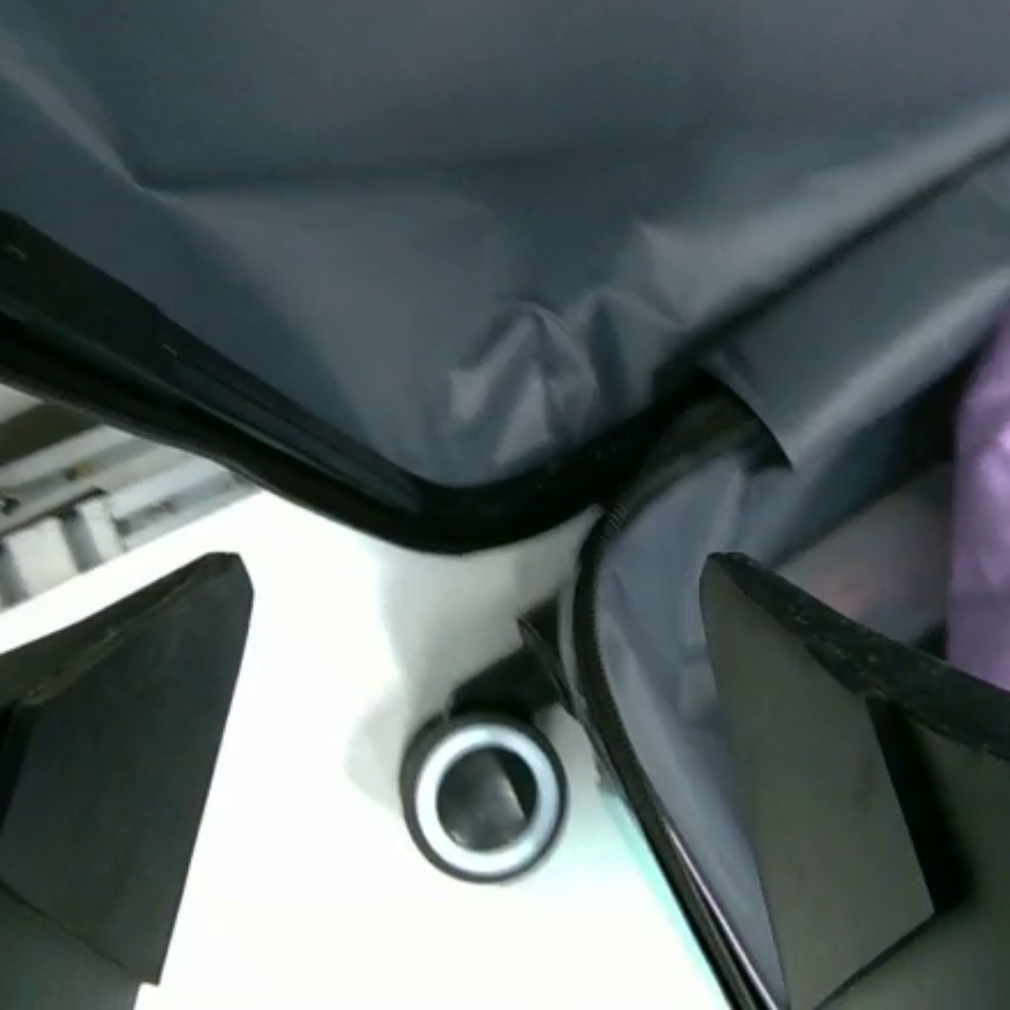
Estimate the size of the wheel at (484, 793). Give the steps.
Real size ≈ 5.4 cm
Opposite edges: (484, 714), (484, 882)
Size in the image = 882 - 714 = 168 px
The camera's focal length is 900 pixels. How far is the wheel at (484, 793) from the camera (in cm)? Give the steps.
Depth = focal length · real size / size in the image = 900 · 5.4 / 168 = 28.9 cm
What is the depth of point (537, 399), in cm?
27.3
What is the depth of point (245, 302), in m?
0.187
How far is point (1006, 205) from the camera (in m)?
0.281
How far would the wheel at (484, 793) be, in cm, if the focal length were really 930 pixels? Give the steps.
Depth = focal length · real size / size in the image = 930 · 5.4 / 168 = 29.9 cm
